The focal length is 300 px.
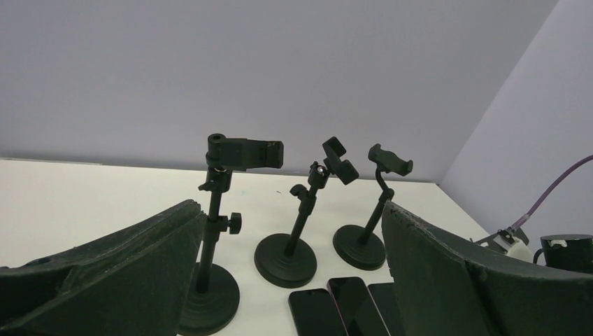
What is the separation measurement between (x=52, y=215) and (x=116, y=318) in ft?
1.748

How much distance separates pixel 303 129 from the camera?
73.5 centimetres

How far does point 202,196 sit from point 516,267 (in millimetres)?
608

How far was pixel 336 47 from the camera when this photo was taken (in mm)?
641

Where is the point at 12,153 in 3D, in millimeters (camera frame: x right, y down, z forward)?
(-543, -33, 565)

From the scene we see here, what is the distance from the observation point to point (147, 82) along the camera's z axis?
56.7 centimetres

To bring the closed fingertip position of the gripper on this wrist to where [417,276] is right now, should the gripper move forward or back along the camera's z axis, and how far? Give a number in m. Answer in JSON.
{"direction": "back", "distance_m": 0.050}

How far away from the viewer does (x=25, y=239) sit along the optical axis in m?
0.435

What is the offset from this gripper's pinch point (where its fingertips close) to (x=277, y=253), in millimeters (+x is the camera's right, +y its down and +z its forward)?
(-35, 127, 378)

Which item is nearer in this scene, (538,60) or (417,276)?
(417,276)

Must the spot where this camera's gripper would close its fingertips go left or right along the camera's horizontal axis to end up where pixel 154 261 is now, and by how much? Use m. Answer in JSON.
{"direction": "left", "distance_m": 0.044}

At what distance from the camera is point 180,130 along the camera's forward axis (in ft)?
2.107

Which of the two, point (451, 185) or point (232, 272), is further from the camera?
point (451, 185)

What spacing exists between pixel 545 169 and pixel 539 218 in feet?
0.404

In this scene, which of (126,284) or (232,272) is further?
(232,272)

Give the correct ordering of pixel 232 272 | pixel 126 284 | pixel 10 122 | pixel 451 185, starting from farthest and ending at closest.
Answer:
pixel 451 185 > pixel 10 122 > pixel 232 272 > pixel 126 284

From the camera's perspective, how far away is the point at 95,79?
53.8 centimetres

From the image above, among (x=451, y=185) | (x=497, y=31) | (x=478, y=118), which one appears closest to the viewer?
(x=497, y=31)

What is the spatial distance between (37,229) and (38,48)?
11.45 inches

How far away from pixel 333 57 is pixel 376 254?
0.422 metres

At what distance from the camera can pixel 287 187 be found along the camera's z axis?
734mm

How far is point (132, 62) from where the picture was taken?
54.0 centimetres

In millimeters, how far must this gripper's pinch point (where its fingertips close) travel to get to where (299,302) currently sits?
372

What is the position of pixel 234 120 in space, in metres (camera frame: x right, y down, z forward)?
(-0.145, -0.111, 0.667)

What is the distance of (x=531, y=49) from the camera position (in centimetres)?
79.1

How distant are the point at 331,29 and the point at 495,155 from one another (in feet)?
1.979

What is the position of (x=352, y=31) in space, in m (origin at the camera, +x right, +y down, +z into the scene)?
(0.107, -0.292, 0.630)
